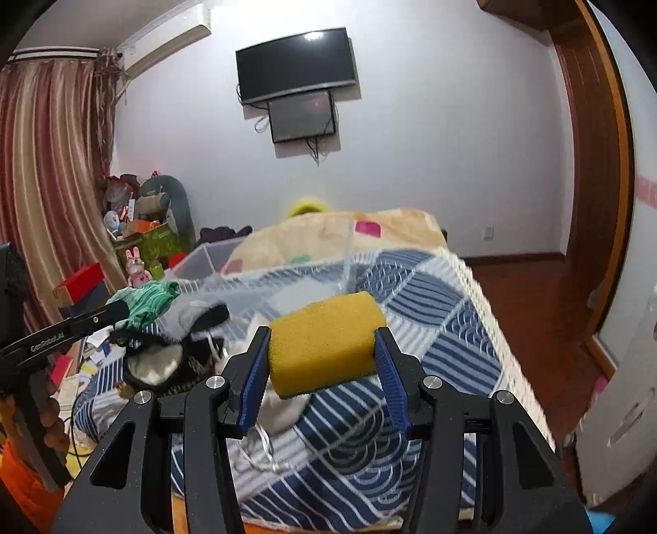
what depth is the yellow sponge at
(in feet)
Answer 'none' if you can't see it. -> Roughly 0.4 feet.
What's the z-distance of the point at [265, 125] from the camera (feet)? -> Roughly 4.6 feet.
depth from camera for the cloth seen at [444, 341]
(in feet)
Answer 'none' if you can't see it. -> Roughly 0.7 feet.
